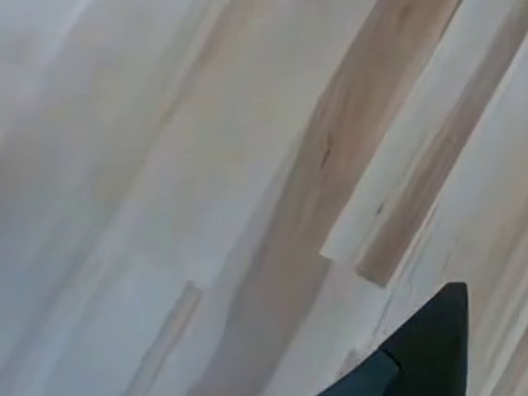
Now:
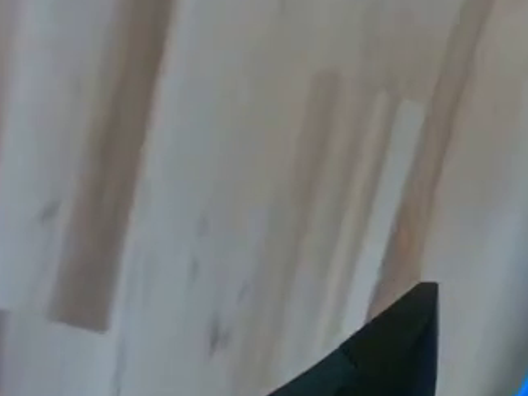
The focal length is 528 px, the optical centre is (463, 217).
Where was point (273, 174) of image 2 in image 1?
[506, 214]
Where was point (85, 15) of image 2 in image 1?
[434, 111]
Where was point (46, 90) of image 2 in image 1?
[401, 143]
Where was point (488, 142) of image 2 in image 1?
out of view
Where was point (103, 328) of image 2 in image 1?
[384, 285]
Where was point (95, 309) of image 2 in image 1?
[384, 271]
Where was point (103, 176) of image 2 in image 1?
[415, 195]
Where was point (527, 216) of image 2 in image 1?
out of view
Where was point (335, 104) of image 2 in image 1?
out of view
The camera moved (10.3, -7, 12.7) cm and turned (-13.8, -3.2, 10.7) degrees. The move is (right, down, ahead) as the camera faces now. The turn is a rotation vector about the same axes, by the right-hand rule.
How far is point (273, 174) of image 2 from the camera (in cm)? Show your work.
Match in image 1: (506, 214)
Lens distortion: small
With the camera's turn undone = (506, 214) rotated by (13.8, 3.2, -10.7) degrees = (524, 73)
Shift in x = 524 - 273 = 251 px
Pixels from centre = 524 - 463 = 61 px
Depth = (focal length * move right - pixels from centre * move ahead) / shift = (528 * 10.3 - 61 * 12.7) / 251 = (5438.4 - 774.7) / 251 = 4663.7 / 251 = 18.6 cm
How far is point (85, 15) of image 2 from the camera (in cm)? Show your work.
Match in image 1: (434, 111)
Lens distortion: too large to triangulate
Depth by eye: about 16.8 cm
